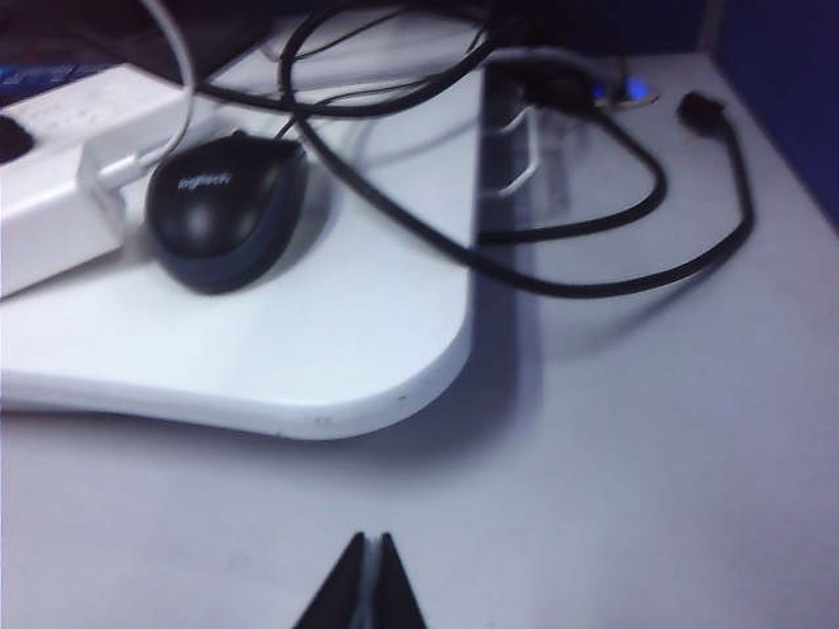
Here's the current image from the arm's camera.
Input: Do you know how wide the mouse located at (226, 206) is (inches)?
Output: 2.7 in wide.
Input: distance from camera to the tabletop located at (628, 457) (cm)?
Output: The camera is 22.8 cm from the tabletop located at (628, 457).
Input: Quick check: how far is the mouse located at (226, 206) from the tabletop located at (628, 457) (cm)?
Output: Best guess: 18.1 cm.
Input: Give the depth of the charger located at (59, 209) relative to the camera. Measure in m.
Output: It's roughly 0.227 m from the lens.
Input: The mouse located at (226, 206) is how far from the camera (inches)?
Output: 9.0 in, roughly.
